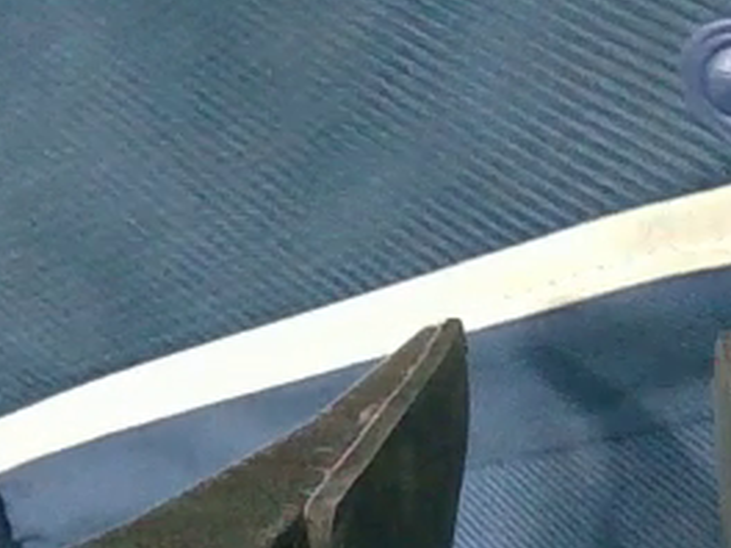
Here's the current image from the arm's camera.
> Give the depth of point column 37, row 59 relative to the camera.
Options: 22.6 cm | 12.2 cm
22.6 cm
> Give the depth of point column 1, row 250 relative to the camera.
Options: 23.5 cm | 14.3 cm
23.5 cm
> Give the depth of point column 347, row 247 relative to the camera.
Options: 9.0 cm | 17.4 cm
17.4 cm
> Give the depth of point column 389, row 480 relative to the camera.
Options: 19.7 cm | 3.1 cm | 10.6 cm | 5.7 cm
10.6 cm
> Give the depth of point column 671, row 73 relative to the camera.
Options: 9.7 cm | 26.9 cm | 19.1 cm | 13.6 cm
13.6 cm
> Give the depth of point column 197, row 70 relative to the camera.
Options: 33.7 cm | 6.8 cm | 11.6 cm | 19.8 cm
19.8 cm
